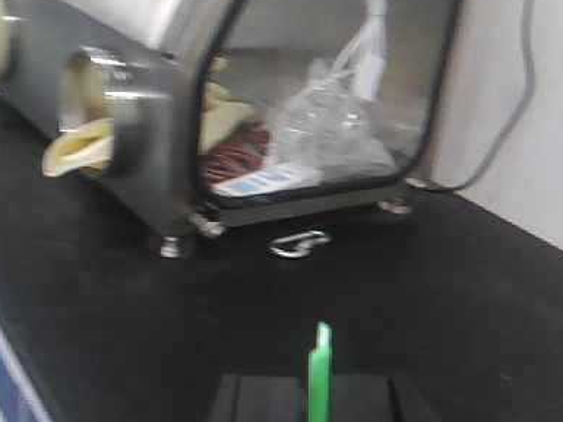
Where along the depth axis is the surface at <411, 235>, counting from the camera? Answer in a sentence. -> I'd say 98.0 centimetres.
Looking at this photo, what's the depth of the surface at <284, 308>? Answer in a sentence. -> The surface at <284, 308> sits about 75.8 centimetres away.
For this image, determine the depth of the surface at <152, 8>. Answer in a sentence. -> The depth is 72.2 centimetres.
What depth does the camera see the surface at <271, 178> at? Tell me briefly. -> Somewhere near 91.3 centimetres.
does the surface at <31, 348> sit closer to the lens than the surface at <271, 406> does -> No.
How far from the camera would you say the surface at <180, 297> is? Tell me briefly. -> Around 75.0 centimetres.
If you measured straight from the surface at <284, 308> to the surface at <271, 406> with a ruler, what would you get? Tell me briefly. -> Straight line: 65.5 centimetres.
